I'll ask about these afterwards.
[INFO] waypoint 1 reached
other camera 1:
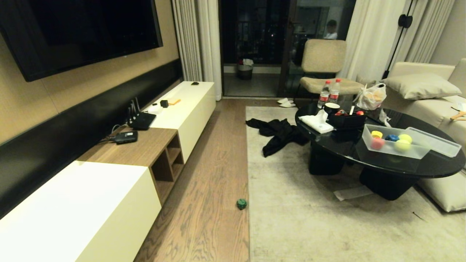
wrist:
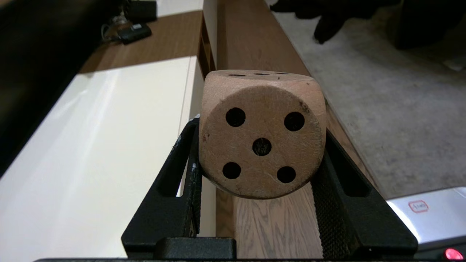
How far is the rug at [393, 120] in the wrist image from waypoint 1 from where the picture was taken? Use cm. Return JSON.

{"value_cm": 91.0}

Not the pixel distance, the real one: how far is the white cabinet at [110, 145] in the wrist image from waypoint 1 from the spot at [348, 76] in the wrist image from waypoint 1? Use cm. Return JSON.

{"value_cm": 108.1}

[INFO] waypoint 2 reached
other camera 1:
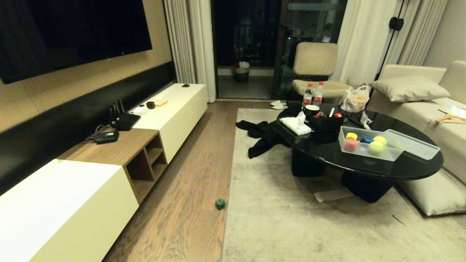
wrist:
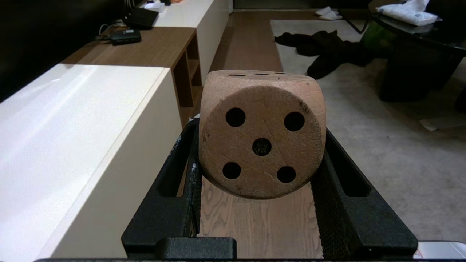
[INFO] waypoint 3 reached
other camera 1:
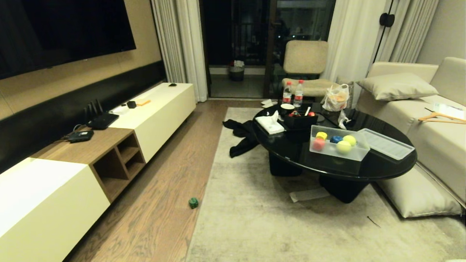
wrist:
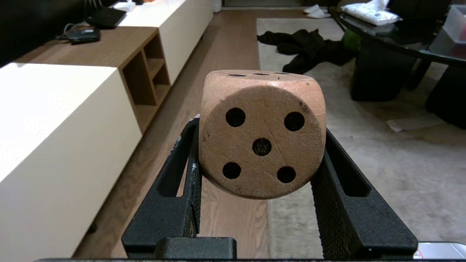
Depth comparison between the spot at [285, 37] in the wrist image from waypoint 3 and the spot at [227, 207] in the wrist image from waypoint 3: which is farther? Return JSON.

{"value": "spot at [285, 37] in the wrist image from waypoint 3"}

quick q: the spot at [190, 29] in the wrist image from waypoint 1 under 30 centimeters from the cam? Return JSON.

{"value": false}

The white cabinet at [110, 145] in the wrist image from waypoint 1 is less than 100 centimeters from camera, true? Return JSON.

{"value": true}

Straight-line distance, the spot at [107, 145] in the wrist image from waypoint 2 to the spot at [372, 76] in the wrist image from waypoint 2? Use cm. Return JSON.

{"value_cm": 150.9}

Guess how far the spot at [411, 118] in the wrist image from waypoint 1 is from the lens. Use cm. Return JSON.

{"value_cm": 90.3}

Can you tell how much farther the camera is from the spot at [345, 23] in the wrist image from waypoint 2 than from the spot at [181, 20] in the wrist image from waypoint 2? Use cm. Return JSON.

{"value_cm": 117.7}

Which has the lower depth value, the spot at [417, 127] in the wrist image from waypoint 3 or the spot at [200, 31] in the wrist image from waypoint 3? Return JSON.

{"value": "spot at [417, 127] in the wrist image from waypoint 3"}

